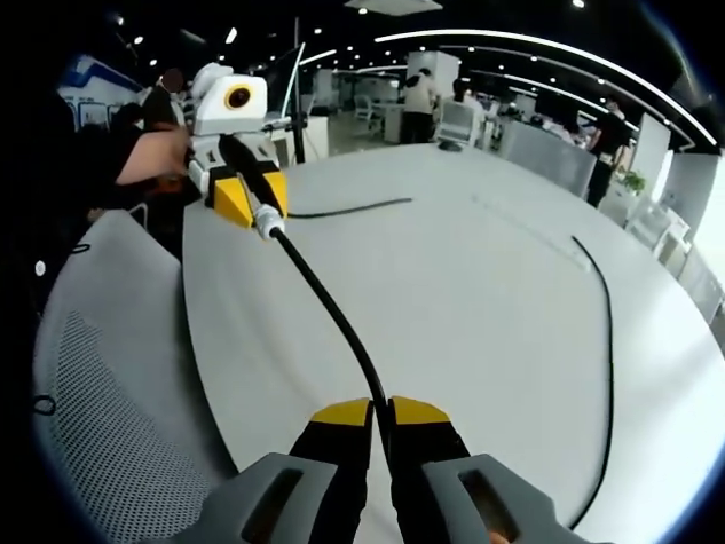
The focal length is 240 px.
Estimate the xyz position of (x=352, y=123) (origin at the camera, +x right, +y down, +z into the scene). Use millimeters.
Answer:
(-226, -2970, 4185)

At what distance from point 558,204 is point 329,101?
17.225 ft

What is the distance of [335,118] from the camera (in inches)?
170.35

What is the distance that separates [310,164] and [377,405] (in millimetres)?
699

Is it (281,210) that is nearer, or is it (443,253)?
(281,210)

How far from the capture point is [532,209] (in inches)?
19.16

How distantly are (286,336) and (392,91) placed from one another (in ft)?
18.479

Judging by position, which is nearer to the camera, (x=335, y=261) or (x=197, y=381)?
(x=197, y=381)

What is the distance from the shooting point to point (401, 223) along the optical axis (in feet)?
1.300

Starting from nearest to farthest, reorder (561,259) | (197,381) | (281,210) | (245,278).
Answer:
1. (281,210)
2. (197,381)
3. (245,278)
4. (561,259)

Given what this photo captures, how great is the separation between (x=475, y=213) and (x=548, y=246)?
0.533 ft

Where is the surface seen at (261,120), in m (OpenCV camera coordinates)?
(-0.107, -0.161, 0.205)

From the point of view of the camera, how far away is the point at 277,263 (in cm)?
32.1

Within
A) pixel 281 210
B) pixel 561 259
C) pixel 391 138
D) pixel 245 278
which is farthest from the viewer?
pixel 391 138

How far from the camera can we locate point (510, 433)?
15.0cm

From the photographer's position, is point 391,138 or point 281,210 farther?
point 391,138

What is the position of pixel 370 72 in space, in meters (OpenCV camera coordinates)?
(0.127, -4.362, 3.974)

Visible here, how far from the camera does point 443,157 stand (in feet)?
2.476

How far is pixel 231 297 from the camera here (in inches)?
10.84

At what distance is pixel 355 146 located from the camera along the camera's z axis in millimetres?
3503

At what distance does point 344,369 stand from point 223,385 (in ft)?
0.400

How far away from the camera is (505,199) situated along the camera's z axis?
0.508 m

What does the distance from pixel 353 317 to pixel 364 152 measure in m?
0.672
